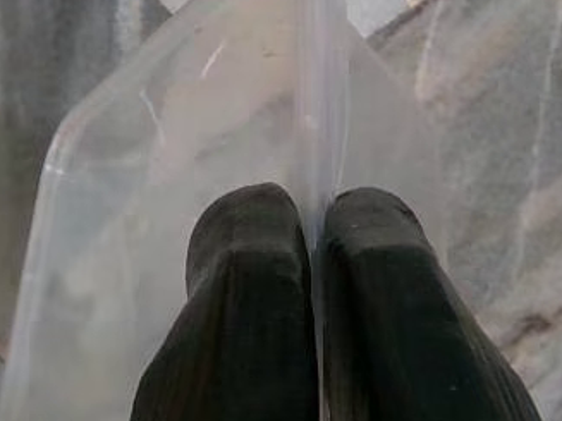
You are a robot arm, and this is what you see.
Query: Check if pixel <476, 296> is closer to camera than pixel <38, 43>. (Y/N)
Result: N.
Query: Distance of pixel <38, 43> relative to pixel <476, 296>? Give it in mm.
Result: 511
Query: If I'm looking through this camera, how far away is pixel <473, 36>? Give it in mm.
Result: 708
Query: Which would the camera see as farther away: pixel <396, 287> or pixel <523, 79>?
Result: pixel <523, 79>
